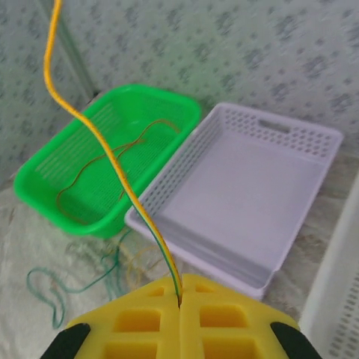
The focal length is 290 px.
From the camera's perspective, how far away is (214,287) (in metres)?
0.083

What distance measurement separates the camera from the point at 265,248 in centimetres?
49.6

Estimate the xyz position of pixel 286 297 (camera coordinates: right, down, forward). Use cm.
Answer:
(16.3, 18.0, 44.5)

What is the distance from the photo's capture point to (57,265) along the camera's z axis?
555mm

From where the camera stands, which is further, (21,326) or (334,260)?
(21,326)

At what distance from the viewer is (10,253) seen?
0.592 metres

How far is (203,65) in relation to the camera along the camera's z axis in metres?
0.648

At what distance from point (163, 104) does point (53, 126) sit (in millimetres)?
403

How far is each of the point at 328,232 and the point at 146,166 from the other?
0.389 meters

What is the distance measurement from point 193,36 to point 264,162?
0.992 ft

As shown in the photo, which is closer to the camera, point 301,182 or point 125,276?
point 125,276

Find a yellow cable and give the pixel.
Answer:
(135, 199)

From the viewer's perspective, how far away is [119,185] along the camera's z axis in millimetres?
643

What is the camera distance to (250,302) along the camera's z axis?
72mm

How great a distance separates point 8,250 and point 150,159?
0.356m

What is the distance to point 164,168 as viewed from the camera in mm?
544

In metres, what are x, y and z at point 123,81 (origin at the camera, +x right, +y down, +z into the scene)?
(-0.162, -0.283, 0.844)

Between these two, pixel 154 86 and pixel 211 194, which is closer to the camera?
pixel 211 194
